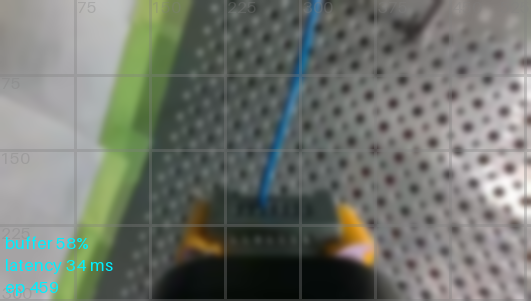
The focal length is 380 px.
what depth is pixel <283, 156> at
about 334 mm
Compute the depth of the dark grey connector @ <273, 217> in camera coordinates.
about 118 mm
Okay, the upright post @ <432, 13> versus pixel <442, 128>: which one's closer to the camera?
the upright post @ <432, 13>
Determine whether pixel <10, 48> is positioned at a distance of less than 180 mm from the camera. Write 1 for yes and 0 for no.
0
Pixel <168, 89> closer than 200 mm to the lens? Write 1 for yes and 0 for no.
0
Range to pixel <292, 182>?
about 329 mm
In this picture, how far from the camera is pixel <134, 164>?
about 359 mm
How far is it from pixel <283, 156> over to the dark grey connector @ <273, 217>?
about 218 mm
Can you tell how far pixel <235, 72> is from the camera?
about 333 mm
